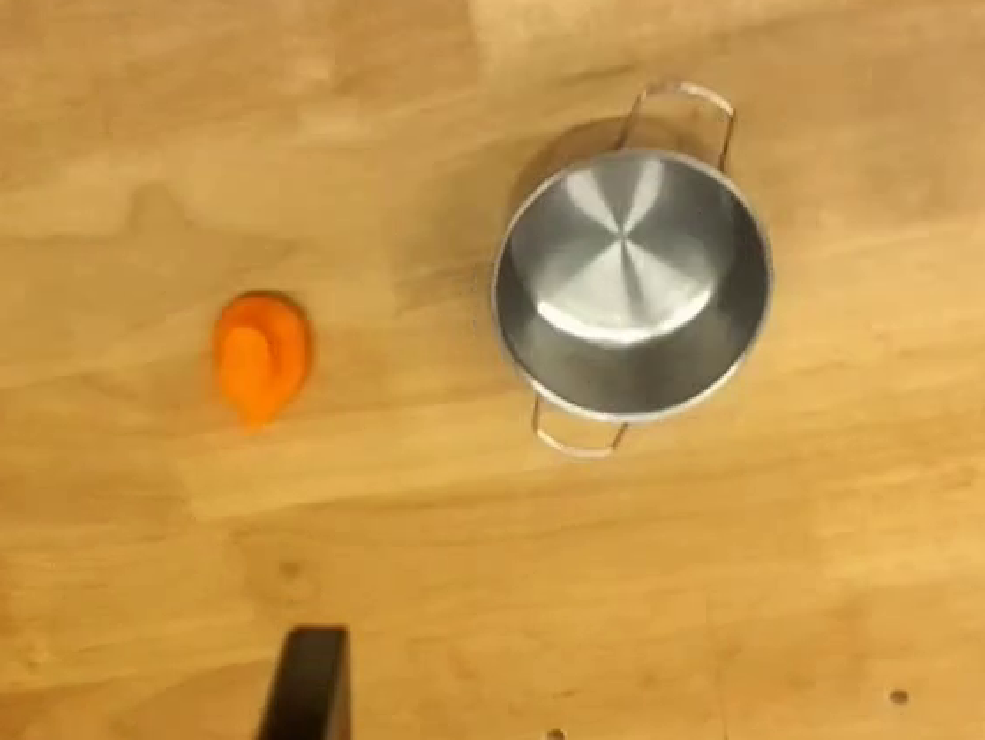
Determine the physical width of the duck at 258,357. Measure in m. 0.040 metres.
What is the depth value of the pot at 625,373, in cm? 48.9 centimetres.
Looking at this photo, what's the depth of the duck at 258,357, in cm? 49.0 centimetres.
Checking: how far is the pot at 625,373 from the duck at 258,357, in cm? 13.9 centimetres.
